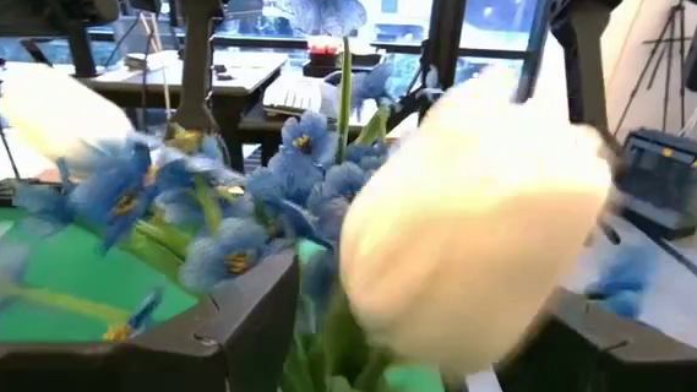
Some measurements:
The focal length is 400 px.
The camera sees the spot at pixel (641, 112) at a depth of 302.8 cm.
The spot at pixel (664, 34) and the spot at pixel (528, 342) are 370.8 cm apart.
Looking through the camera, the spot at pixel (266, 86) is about 117.3 cm away.
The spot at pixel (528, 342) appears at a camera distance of 7.3 cm.
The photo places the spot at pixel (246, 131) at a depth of 96.8 cm.
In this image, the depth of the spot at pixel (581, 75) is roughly 60.5 cm.
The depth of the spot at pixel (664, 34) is 282.0 cm.
